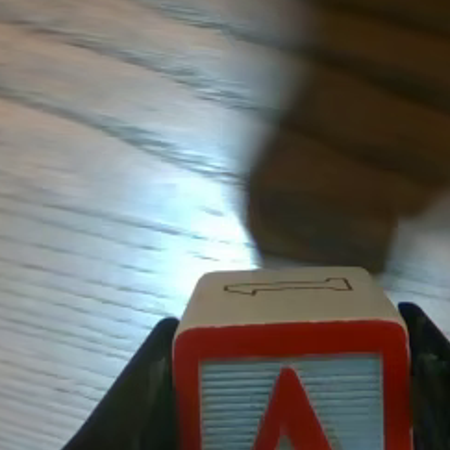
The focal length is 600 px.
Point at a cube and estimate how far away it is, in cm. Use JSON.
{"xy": [289, 343], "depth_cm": 7.5}
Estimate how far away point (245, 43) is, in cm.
10.5
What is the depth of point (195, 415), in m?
0.075
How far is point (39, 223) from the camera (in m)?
0.125
